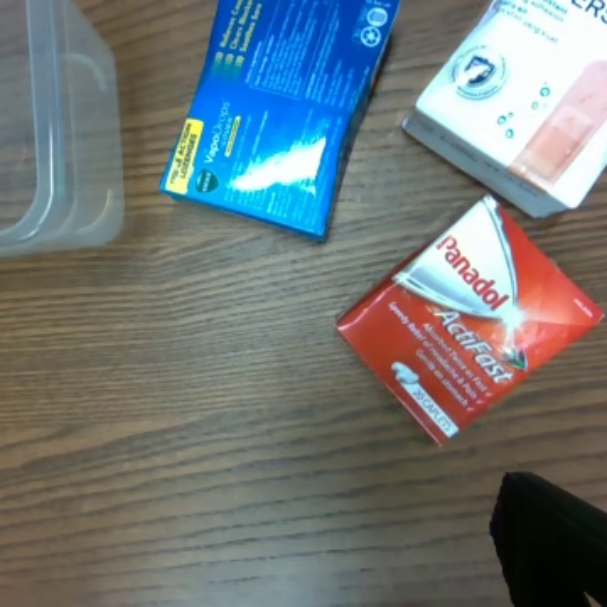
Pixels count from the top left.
<question>which closer to fingertip, the red box at <476, 311> or the blue box at <295, 49>
Tell me briefly.</question>
<answer>It would be the red box.</answer>
